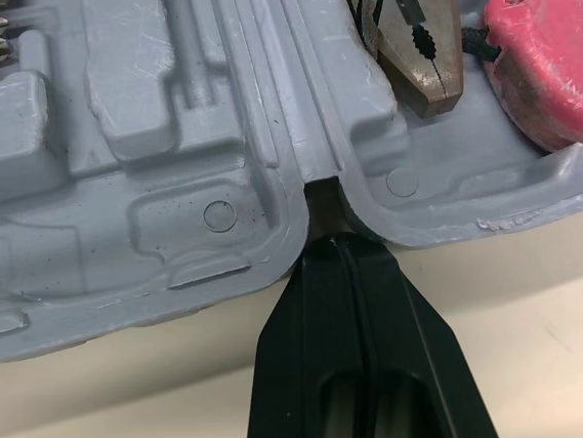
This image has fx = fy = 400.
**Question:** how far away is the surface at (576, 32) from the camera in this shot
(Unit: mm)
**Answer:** It's roughly 96 mm from the lens.

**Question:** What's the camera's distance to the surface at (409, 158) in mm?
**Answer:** 101 mm, roughly.

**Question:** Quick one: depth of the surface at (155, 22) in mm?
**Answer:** The camera is 99 mm from the surface at (155, 22).

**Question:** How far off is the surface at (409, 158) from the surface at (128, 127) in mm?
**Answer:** ~67 mm

